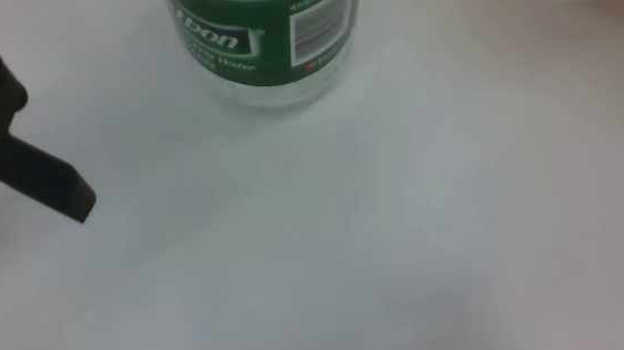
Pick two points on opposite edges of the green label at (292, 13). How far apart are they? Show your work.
Actual span ≈ 5.2 cm
Edge pixels: (177, 28), (356, 6)
Span in the image = √((356 - 177)² + (28 - 6)²) = 180 px
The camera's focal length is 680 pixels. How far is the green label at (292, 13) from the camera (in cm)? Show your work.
Distance from the camera = focal length · actual span / span in the image = 680 · 5.2 / 180 = 19.6 cm
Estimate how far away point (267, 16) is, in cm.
17.0
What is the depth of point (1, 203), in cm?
23.8
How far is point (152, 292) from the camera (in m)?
0.229
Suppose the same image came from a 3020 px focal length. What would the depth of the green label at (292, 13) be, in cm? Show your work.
Distance from the camera = focal length · actual span / span in the image = 3020 · 5.2 / 180 = 87.2 cm
